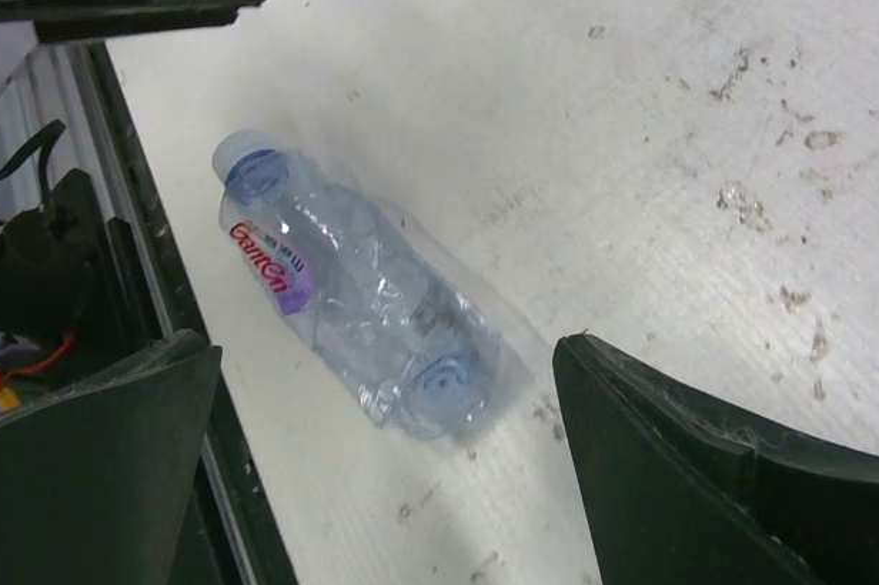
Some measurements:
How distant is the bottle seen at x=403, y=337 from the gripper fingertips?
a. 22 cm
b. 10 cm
b
